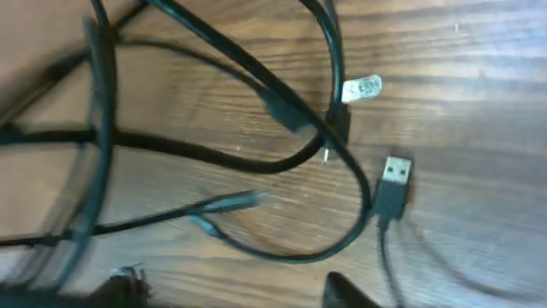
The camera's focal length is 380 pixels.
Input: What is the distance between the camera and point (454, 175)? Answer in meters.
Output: Around 0.188 meters.
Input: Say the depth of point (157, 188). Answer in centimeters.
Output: That's 33.6 centimeters.
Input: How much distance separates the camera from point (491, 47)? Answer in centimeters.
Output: That's 17.0 centimeters.
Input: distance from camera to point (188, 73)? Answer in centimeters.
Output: Point (188, 73) sits about 28.3 centimeters away.
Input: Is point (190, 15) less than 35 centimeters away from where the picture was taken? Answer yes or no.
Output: yes
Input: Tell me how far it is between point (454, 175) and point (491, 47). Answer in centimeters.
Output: About 5.9 centimeters, straight-line.
